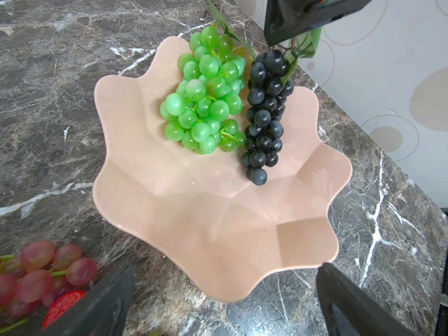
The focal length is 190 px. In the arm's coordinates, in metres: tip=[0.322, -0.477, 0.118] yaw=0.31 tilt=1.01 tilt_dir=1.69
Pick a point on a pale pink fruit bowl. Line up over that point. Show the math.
Pale pink fruit bowl: pixel (138, 203)
Going straight down, the gripper lands at: (206, 277)
Offset right in the picture ≈ -0.053 m
Offset up in the picture ≈ 0.047 m
Picture right, in the arm's axes = (cos(yaw), sin(yaw)) = (cos(0.31), sin(0.31)) = (0.952, 0.305)
Picture up, in the arm's axes = (-sin(yaw), cos(yaw)) = (-0.305, 0.952)
Move = offset right × picture right + offset up × picture up = -0.053 × (0.952, 0.305) + 0.047 × (-0.305, 0.952) = (-0.065, 0.029) m
Target = tip + move = (0.322, -0.477) + (-0.065, 0.029) = (0.257, -0.448) m
Length of the move = √((-0.065)² + 0.029²) = 0.071 m
Lined up to begin with (within 0.02 m)? 0.071 ≥ 0.02, so no
